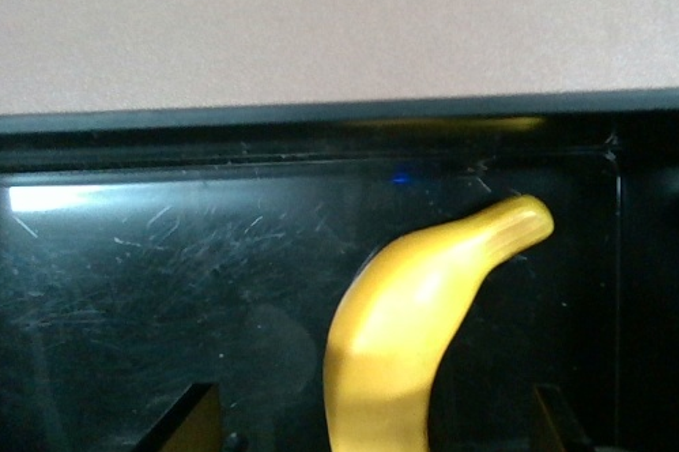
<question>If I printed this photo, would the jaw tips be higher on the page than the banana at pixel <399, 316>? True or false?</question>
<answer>False</answer>
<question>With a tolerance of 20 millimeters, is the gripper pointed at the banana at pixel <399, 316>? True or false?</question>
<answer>False</answer>
